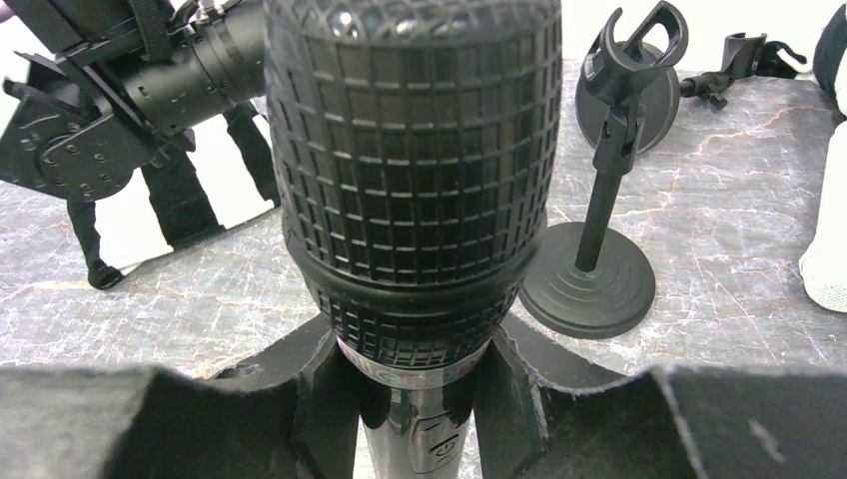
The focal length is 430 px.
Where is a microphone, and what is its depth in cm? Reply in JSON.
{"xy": [413, 84], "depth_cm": 5.0}
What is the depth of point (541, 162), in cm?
6.4
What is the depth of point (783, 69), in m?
0.513
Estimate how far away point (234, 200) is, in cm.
45.6
